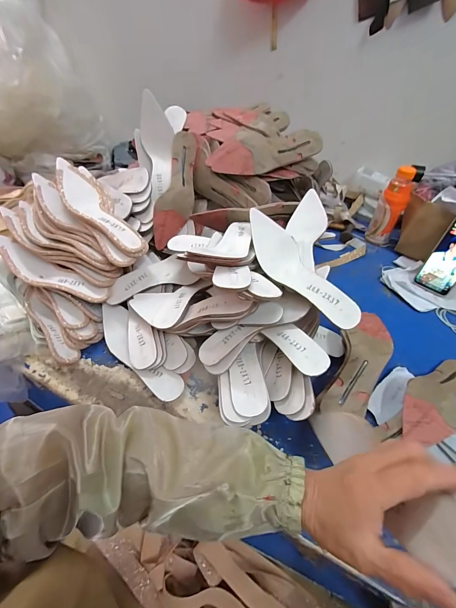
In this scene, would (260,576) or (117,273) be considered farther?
(117,273)

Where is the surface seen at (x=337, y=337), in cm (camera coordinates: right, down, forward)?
(20.6, 6.5, 50.8)

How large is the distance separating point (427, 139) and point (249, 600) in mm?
1096

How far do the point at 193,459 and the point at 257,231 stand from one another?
13.52 inches

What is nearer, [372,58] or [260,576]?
[260,576]

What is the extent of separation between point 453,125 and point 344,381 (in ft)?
2.628

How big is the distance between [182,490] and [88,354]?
375mm

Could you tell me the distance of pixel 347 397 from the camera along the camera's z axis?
40.2cm

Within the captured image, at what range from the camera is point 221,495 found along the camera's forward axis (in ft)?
0.798

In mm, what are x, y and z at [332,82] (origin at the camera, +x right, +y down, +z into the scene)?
(307, -646, 803)

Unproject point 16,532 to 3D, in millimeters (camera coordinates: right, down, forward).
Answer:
(-152, 165, 195)

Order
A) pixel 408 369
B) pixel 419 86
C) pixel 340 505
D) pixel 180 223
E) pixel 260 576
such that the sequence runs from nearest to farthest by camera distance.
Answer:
pixel 340 505 → pixel 260 576 → pixel 408 369 → pixel 180 223 → pixel 419 86

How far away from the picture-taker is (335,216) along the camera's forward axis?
81.4cm

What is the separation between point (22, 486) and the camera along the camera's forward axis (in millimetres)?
200

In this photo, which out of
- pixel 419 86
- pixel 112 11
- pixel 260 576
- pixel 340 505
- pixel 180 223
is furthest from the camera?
pixel 112 11

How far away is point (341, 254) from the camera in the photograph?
29.13 inches

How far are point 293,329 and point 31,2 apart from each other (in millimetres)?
1391

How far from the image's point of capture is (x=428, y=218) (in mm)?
644

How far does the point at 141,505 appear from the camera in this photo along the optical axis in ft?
0.847

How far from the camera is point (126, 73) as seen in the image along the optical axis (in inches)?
44.62

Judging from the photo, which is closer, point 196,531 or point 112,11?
point 196,531

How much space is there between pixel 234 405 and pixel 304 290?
0.645ft

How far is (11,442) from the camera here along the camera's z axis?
217 mm
